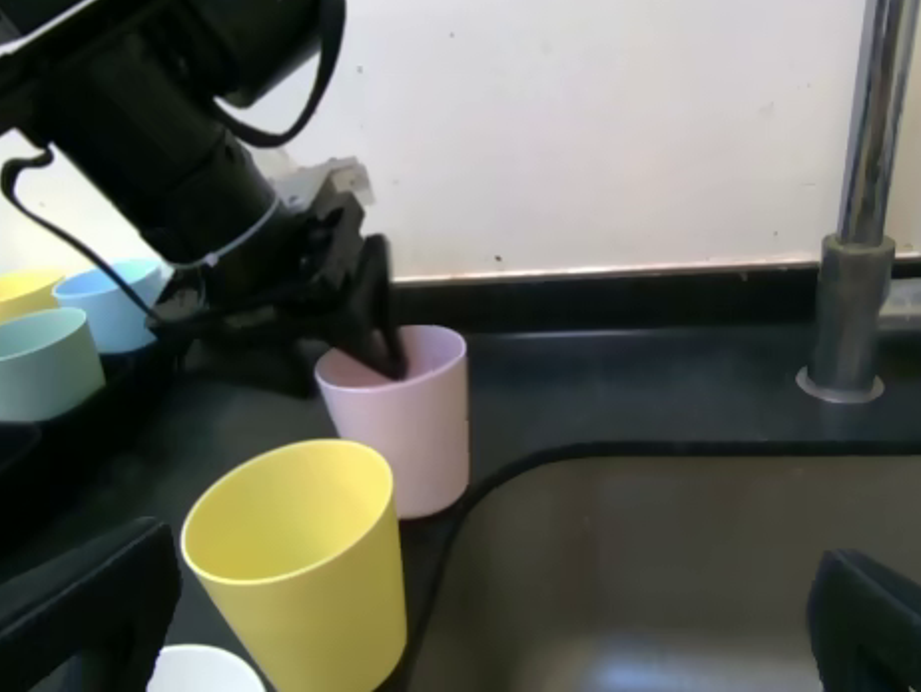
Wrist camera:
Tell me how far into the scene the pink cup at (407, 423) sits, measured from the camera. [millimetres] A rough figure will do. -> 303
How far do the fingertips need to slide left or right to match up with the pink cup at (407, 423)? [millimetres] A rough figure will do. -> left: 43
